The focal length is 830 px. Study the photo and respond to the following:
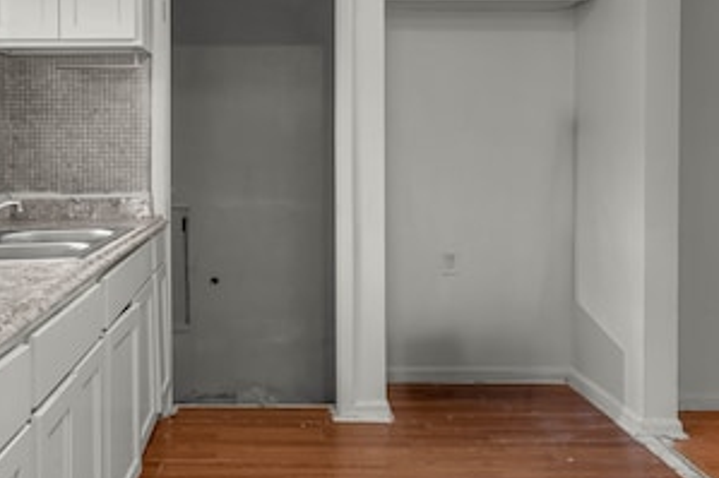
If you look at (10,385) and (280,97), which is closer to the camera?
(10,385)

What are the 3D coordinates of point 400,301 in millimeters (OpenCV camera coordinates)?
(192, 313, 4426)

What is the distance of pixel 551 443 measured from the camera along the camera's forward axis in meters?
3.59

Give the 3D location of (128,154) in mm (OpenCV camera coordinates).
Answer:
(-1008, -365, 3519)

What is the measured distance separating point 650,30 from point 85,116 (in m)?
2.40

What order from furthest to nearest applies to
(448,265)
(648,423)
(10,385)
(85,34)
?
1. (448,265)
2. (648,423)
3. (85,34)
4. (10,385)

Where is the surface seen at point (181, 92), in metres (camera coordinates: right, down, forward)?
(-1.00, -0.82, 4.52)

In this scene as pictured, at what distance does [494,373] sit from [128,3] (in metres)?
2.63

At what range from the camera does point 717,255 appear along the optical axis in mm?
4071

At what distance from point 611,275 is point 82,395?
2694 millimetres

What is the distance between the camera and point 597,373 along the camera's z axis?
4179 millimetres

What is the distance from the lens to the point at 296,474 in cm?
314

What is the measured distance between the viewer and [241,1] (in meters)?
4.50

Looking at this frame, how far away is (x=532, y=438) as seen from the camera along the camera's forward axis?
3649mm

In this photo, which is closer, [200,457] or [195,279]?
[200,457]

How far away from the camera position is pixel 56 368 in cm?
176

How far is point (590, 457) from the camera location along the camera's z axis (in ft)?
11.3

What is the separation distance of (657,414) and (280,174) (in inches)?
85.5

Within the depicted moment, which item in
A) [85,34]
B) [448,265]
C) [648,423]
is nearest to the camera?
[85,34]

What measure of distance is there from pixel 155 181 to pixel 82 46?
685 millimetres

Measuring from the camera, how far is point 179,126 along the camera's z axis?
4539 millimetres

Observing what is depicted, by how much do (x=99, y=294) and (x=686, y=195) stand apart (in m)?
2.86

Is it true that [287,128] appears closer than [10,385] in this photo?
No
